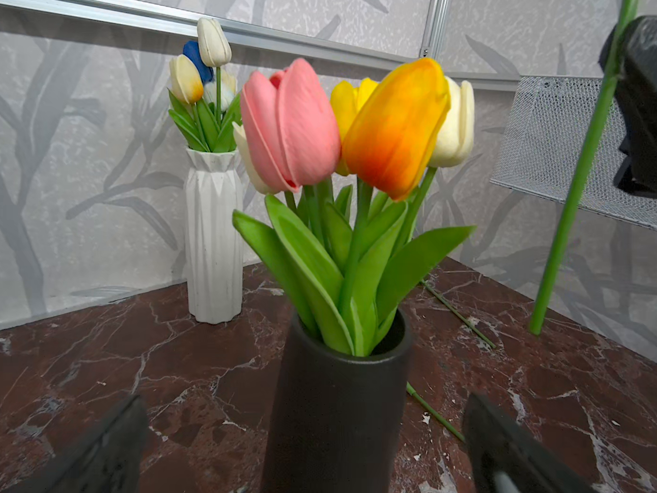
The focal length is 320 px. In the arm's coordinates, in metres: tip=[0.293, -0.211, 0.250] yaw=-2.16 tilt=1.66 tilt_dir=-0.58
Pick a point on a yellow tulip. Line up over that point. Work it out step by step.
Yellow tulip: pixel (389, 141)
Spot straight below the gripper: below the picture
Offset right in the picture ≈ 0.024 m
Offset up in the picture ≈ 0.042 m
Picture right, in the arm's axes = (cos(yaw), sin(yaw)) = (cos(-2.16), sin(-2.16)) = (-0.556, -0.831)
Picture up, in the arm's axes = (-sin(yaw), cos(yaw)) = (0.831, -0.556)
Move = offset right · picture right + offset up · picture up = 0.024 · (-0.556, -0.831) + 0.042 · (0.831, -0.556) = (0.022, -0.043) m
Target = tip + move = (0.293, -0.211) + (0.022, -0.043) = (0.315, -0.254) m
Distance to move = √(0.022² + (-0.043)²) = 0.048 m
Lined up before the move (within 0.02 m)? 0.048 ≥ 0.02, so no
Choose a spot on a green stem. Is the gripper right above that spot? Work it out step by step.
Green stem: pixel (624, 21)
Spot straight below the gripper: below the picture
Offset right in the picture ≈ 0.118 m
Offset up in the picture ≈ 0.077 m
Picture right, in the arm's axes = (cos(yaw), sin(yaw)) = (cos(-2.16), sin(-2.16)) = (-0.556, -0.831)
Picture up, in the arm's axes = (-sin(yaw), cos(yaw)) = (0.831, -0.556)
Move = offset right · picture right + offset up · picture up = 0.118 · (-0.556, -0.831) + 0.077 · (0.831, -0.556) = (-0.002, -0.141) m
Target = tip + move = (0.293, -0.211) + (-0.002, -0.141) = (0.291, -0.352) m
Distance to move = √((-0.002)² + (-0.141)²) = 0.141 m
Lined up (within 0.02 m)? 0.141 ≥ 0.02, so no
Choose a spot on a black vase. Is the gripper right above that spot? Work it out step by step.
Black vase: pixel (339, 394)
Spot straight below the gripper: below the picture
Offset right in the picture ≈ 0.023 m
Offset up in the picture ≈ 0.052 m
Picture right, in the arm's axes = (cos(yaw), sin(yaw)) = (cos(-2.16), sin(-2.16)) = (-0.556, -0.831)
Picture up, in the arm's axes = (-sin(yaw), cos(yaw)) = (0.831, -0.556)
Move = offset right · picture right + offset up · picture up = 0.023 · (-0.556, -0.831) + 0.052 · (0.831, -0.556) = (0.030, -0.048) m
Target = tip + move = (0.293, -0.211) + (0.030, -0.048) = (0.323, -0.259) m
Distance to move = √(0.030² + (-0.048)²) = 0.057 m
Lined up (within 0.02 m)? 0.057 ≥ 0.02, so no
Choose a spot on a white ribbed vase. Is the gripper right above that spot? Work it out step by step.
White ribbed vase: pixel (213, 181)
Spot straight below the gripper: below the picture
Offset right in the picture ≈ -0.109 m
Offset up in the picture ≈ 0.332 m
Picture right, in the arm's axes = (cos(yaw), sin(yaw)) = (cos(-2.16), sin(-2.16)) = (-0.556, -0.831)
Picture up, in the arm's axes = (-sin(yaw), cos(yaw)) = (0.831, -0.556)
Move = offset right · picture right + offset up · picture up = -0.109 · (-0.556, -0.831) + 0.332 · (0.831, -0.556) = (0.336, -0.094) m
Target = tip + move = (0.293, -0.211) + (0.336, -0.094) = (0.629, -0.305) m
Distance to move = √(0.336² + (-0.094)²) = 0.349 m
Lined up (within 0.02 m)? 0.349 ≥ 0.02, so no
